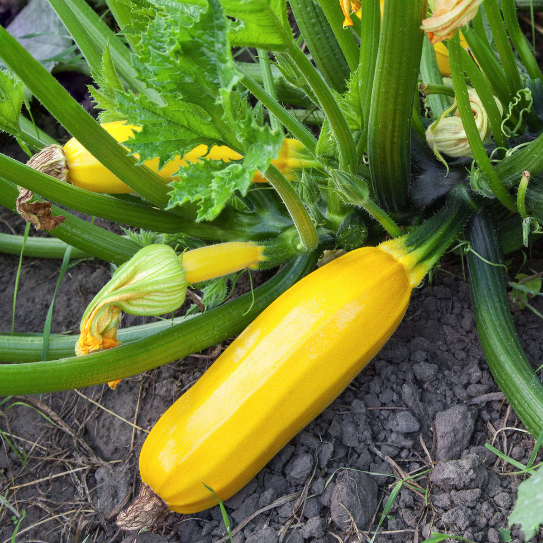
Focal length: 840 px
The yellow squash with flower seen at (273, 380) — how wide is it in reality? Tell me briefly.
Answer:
0.065 meters, roughly.
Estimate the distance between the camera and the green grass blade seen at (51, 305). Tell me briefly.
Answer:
Roughly 0.584 meters.
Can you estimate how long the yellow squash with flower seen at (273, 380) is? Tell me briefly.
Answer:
About 0.236 meters, I think.
